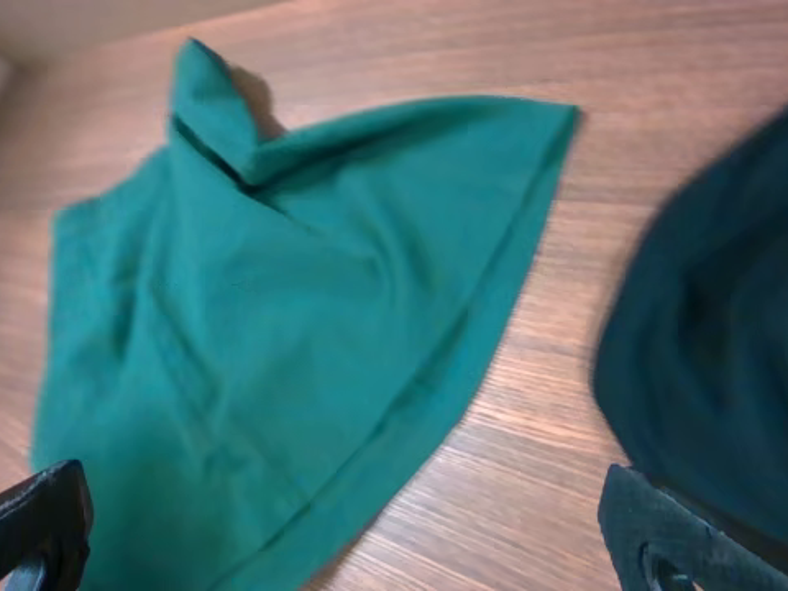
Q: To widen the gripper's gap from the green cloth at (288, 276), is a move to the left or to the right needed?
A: right
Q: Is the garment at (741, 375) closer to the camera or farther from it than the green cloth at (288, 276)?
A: closer
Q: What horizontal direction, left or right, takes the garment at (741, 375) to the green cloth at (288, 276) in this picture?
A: left
